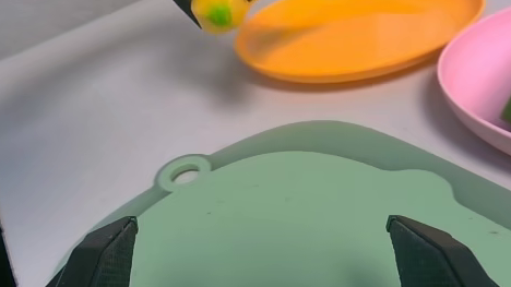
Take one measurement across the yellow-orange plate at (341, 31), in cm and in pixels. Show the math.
Actual size ≈ 18.9 cm
Edge pixels: (237, 51), (484, 4)
Apparent size = √((484 − 237)² + (51 − 4)²) = 251 px
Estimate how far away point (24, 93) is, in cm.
49.2
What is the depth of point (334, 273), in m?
0.194
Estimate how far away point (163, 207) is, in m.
0.260
